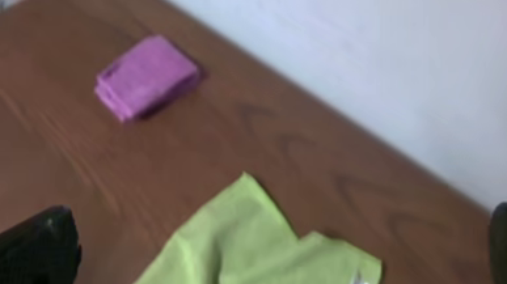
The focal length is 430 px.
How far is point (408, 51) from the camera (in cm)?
59.6
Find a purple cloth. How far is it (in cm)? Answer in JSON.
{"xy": [151, 75], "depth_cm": 71.1}
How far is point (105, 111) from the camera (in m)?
0.71
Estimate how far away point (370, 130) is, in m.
0.73
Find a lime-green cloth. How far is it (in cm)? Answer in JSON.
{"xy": [235, 268], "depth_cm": 55.8}
